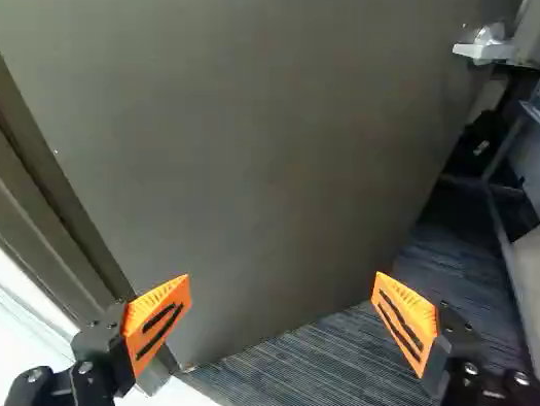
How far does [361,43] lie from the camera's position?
446 millimetres

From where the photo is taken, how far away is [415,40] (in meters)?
0.48

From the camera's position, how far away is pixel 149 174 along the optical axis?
1.408ft

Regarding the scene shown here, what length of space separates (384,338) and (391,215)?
0.57 metres

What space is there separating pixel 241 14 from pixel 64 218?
0.44 m

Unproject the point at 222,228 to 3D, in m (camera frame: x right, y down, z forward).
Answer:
(-0.108, 0.058, 0.557)

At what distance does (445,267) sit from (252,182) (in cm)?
132.4

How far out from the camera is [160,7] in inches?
12.56

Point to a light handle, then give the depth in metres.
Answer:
(483,51), 0.494 metres

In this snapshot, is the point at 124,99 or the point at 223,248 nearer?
the point at 124,99

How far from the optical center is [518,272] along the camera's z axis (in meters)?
1.16

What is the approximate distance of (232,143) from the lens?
455mm

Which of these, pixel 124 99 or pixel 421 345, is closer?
pixel 421 345

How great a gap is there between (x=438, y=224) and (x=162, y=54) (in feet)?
5.87

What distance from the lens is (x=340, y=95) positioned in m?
0.48

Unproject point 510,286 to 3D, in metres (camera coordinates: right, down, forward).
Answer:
(1.248, 0.433, 1.186)

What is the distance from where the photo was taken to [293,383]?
2.847 feet

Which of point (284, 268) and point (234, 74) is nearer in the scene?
point (234, 74)
